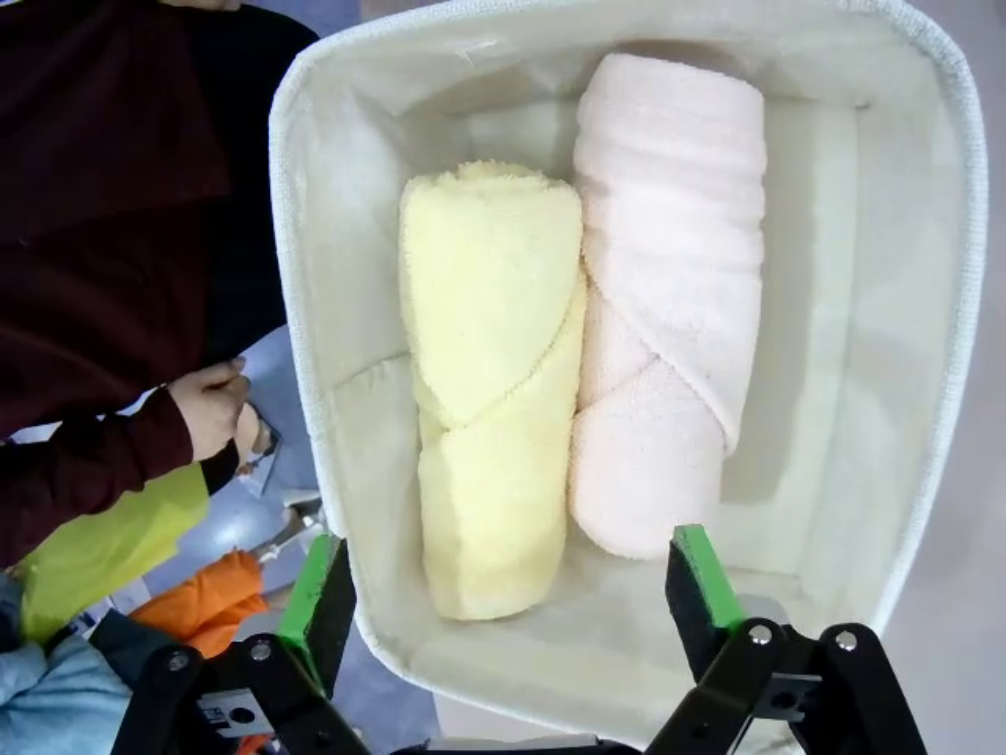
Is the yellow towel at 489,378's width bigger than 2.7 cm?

Yes.

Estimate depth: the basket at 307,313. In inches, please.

I'd say 7.7 in.

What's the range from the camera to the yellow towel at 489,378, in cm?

Its depth is about 21.8 cm.

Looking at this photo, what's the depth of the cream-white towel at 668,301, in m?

Maybe 0.212 m.

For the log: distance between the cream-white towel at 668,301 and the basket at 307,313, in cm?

They're about 13.5 cm apart.

